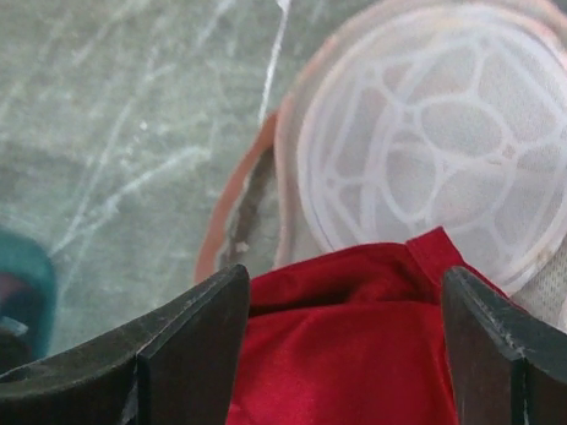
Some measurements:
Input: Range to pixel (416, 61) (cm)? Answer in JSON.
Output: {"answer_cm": 26.8}
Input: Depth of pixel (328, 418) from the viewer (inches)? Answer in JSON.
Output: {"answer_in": 8.4}
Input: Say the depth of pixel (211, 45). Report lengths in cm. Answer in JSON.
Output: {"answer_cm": 37.5}
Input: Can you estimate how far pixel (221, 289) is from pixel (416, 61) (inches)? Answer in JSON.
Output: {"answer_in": 7.5}
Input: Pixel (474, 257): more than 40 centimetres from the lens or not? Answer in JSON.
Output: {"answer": false}
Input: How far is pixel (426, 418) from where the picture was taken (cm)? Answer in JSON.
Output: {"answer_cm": 21.0}
